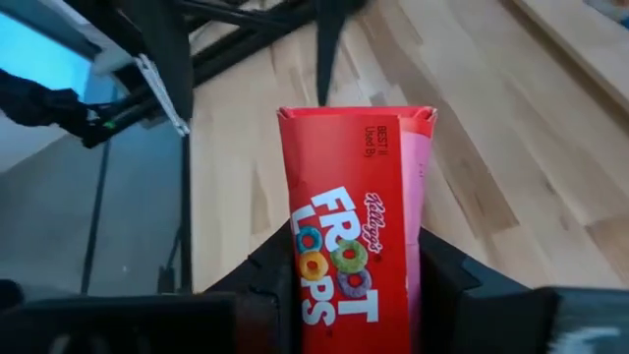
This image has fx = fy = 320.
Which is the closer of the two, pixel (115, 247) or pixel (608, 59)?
Pixel (608, 59).

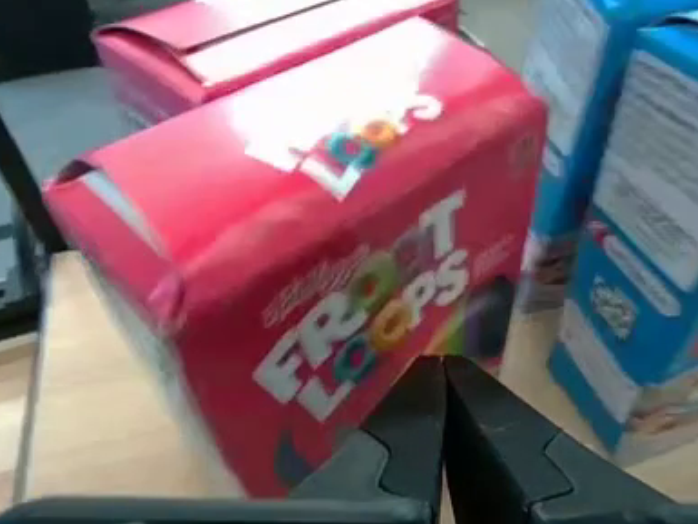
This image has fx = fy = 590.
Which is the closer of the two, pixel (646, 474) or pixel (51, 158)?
Pixel (646, 474).

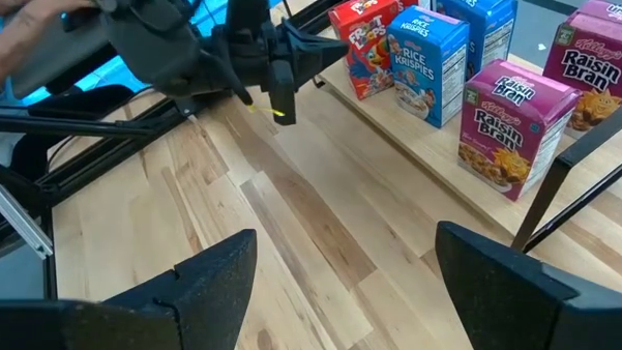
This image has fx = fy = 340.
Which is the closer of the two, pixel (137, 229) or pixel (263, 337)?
Pixel (263, 337).

